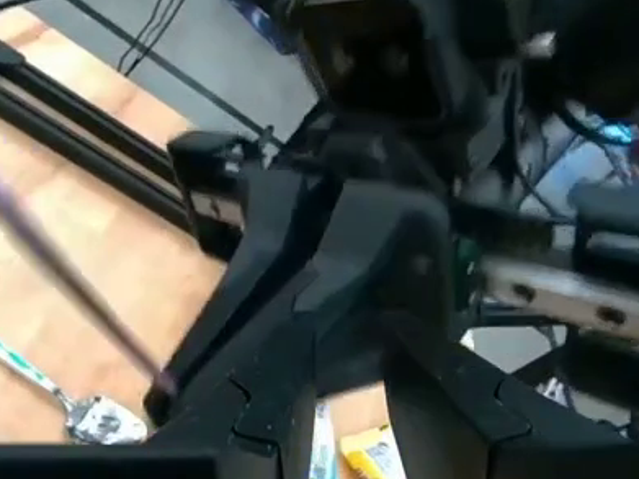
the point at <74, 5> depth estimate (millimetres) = 2071
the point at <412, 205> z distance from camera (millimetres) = 135
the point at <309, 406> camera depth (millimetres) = 83
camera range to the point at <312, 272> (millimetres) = 133
